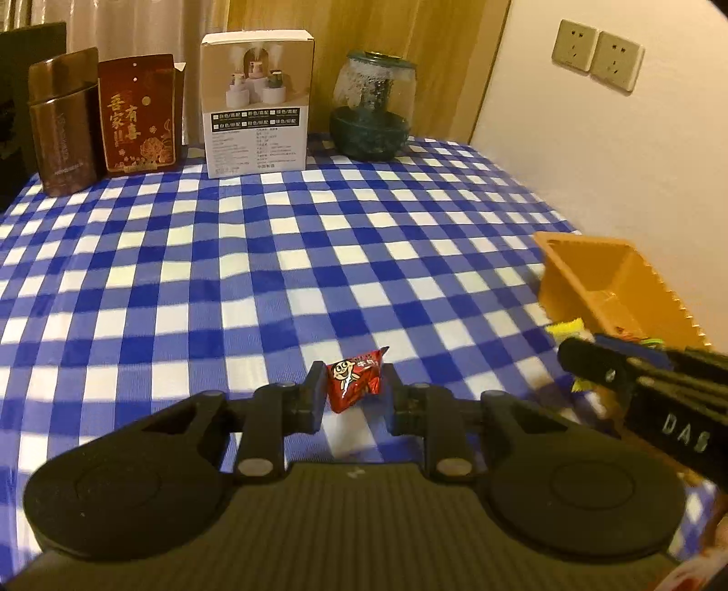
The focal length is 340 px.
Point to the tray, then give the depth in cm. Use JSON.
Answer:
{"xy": [587, 264], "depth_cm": 32.2}

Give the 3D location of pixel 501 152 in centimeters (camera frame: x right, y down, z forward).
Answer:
(29.6, -27.1, 60.1)

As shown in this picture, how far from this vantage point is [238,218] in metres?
0.346

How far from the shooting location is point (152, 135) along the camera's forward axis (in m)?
0.356

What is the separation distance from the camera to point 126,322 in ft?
0.734

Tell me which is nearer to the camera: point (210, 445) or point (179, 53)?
point (210, 445)

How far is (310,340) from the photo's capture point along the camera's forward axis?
0.247 metres

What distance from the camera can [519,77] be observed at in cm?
50.5

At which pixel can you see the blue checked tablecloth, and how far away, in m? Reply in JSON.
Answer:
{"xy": [273, 255], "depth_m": 0.310}

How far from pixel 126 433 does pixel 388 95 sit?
19.14 inches

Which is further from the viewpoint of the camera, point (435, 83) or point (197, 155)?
point (435, 83)

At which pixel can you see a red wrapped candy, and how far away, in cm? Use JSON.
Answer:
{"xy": [354, 378], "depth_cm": 15.0}

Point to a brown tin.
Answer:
(64,123)

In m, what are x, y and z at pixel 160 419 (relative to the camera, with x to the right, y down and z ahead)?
(-0.050, 0.034, 0.072)

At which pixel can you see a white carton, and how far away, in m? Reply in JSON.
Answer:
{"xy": [257, 100], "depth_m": 0.352}

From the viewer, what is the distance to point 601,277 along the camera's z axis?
34.3 centimetres

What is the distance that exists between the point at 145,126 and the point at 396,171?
1.193 ft

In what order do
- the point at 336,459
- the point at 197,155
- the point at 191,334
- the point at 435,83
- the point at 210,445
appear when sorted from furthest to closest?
1. the point at 435,83
2. the point at 197,155
3. the point at 191,334
4. the point at 336,459
5. the point at 210,445

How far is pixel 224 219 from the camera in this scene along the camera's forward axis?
340 millimetres

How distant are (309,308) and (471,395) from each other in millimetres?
142

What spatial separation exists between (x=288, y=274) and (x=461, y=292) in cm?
16.1

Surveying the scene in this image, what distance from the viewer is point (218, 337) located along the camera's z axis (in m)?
0.235

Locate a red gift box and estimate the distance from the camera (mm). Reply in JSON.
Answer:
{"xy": [139, 116], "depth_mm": 330}
